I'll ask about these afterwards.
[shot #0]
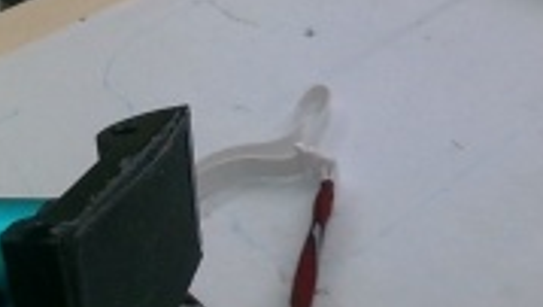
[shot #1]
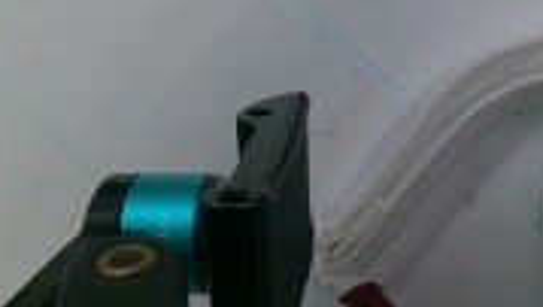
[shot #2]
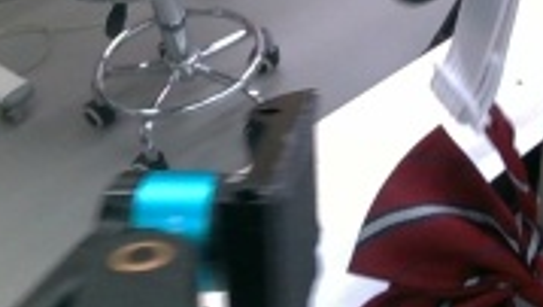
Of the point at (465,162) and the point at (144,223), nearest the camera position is the point at (144,223).
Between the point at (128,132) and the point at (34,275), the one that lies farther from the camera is the point at (128,132).
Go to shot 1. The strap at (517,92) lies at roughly 11.6cm from the camera.
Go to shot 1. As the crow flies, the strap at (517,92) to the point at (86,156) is 8.9cm.
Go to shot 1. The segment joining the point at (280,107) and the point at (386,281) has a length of 4.5cm.
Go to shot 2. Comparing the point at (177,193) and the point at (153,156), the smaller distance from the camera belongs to the point at (177,193).
